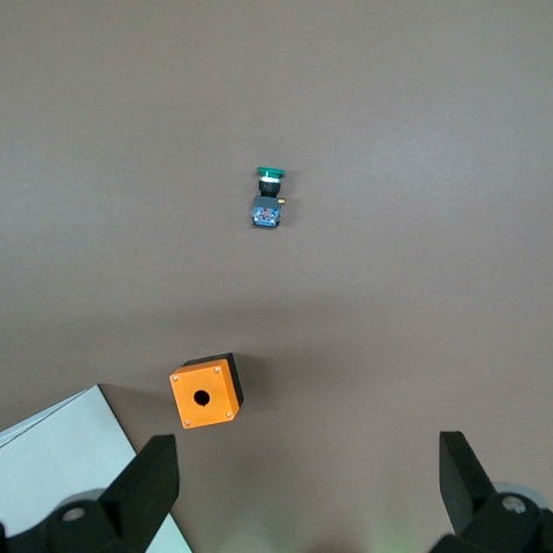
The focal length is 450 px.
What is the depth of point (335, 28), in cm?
58.8
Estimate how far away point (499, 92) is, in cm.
59.4
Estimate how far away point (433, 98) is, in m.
0.598
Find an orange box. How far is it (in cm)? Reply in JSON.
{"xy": [205, 385], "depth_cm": 59.6}
